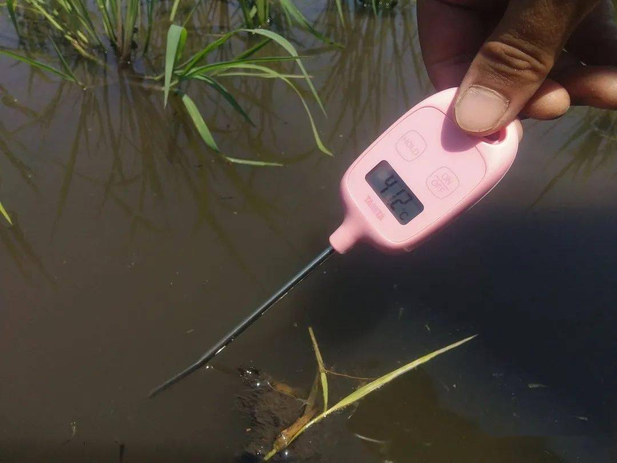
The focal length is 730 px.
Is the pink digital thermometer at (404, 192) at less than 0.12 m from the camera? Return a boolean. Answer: False
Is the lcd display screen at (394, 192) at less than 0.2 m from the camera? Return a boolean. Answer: False
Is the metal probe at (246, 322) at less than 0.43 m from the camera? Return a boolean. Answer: True
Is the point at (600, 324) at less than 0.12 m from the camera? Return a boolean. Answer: False
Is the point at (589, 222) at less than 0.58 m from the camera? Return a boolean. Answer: True
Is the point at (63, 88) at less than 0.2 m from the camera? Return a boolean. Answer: False
